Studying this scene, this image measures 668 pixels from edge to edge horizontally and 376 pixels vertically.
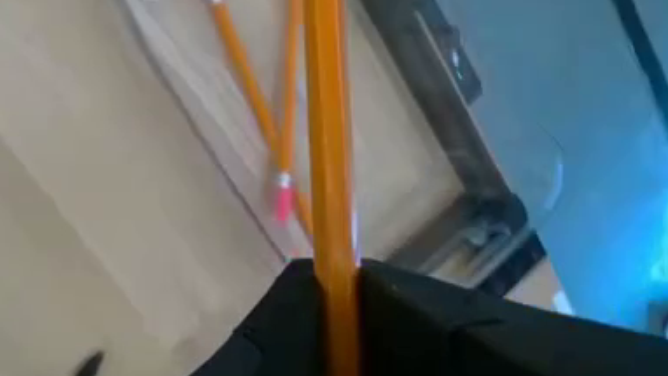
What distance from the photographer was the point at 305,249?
0.380m

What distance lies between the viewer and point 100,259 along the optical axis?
1.051 ft

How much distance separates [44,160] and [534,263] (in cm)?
35.1

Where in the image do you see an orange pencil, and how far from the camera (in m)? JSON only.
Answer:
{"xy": [319, 77], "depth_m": 0.098}

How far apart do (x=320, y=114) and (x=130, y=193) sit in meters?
0.260

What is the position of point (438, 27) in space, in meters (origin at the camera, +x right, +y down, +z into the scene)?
(0.068, -0.107, 0.391)

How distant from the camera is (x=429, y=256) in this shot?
0.415 meters

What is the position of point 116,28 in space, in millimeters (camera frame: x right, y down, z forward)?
(-127, -93, 320)

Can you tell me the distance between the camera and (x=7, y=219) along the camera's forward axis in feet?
0.971

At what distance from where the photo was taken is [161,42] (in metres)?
0.332

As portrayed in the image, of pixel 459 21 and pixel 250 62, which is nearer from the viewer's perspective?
pixel 250 62

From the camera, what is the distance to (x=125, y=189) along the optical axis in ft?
1.068

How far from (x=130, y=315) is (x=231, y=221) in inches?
3.33

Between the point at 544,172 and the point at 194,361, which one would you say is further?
the point at 544,172

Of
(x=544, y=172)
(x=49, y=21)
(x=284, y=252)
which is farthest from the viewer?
(x=544, y=172)

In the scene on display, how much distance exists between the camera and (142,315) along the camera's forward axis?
13.10 inches

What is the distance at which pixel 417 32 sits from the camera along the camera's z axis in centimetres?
39.2

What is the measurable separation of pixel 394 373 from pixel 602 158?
1.269 m
